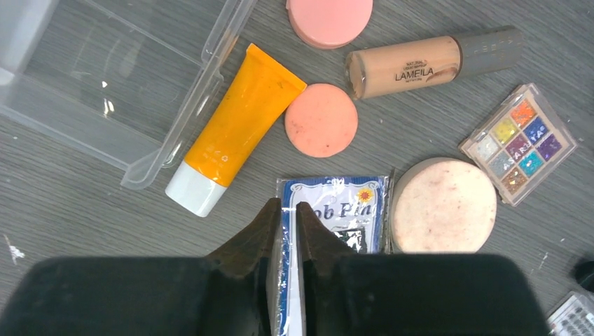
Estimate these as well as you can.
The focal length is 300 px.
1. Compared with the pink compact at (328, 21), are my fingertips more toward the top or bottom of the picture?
bottom
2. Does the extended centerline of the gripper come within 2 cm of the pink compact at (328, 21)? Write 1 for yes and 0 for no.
0
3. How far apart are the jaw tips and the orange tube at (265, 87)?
9 cm
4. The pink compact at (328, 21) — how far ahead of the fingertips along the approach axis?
12 cm
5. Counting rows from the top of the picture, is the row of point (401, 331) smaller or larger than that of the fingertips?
larger
